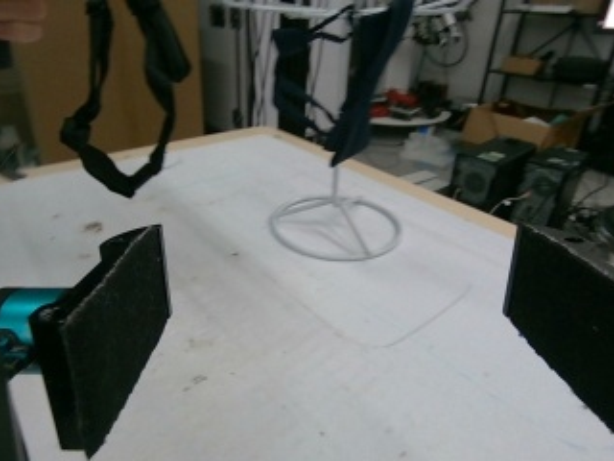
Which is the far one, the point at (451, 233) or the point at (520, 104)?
the point at (520, 104)

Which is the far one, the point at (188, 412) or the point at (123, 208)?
the point at (123, 208)

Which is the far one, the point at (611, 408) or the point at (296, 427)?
the point at (296, 427)

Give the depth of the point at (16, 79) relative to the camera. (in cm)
around 215.9 centimeters

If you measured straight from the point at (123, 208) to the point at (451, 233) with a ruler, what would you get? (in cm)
around 35.9 centimeters

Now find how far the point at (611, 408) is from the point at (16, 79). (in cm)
around 276.1 centimeters

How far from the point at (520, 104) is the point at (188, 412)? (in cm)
around 286.8 centimeters

